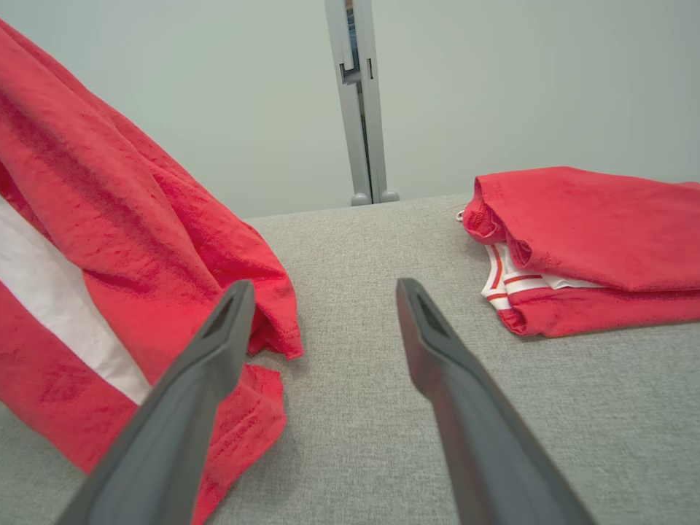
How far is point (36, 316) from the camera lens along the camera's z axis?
0.17 m

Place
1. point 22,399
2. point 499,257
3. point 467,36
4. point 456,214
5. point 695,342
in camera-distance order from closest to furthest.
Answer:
1. point 22,399
2. point 695,342
3. point 499,257
4. point 456,214
5. point 467,36

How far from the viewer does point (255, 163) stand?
0.80 m

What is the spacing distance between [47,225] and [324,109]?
2.101 ft

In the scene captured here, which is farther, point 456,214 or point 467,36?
point 467,36

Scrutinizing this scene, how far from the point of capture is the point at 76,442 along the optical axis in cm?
17.8

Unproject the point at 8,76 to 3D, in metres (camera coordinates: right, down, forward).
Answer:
(-0.168, -0.092, 0.154)

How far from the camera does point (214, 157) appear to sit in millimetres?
798

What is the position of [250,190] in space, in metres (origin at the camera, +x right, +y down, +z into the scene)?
(-0.236, -0.171, 0.837)

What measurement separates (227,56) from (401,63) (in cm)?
33.9

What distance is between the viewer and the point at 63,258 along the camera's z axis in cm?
18.6

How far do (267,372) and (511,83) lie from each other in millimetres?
701

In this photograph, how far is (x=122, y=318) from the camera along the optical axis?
18.7cm

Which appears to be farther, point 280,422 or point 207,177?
point 207,177

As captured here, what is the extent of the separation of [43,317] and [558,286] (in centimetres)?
30.9

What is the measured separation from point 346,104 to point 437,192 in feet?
0.88

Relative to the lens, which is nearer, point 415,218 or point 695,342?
point 695,342

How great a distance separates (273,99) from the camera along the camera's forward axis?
0.72 m

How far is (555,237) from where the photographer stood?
27.5cm

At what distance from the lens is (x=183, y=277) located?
0.626 ft

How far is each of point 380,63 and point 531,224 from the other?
52.1cm

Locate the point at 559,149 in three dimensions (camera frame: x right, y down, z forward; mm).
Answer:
(412, -222, 748)

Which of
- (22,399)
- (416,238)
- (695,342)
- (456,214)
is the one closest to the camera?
(22,399)
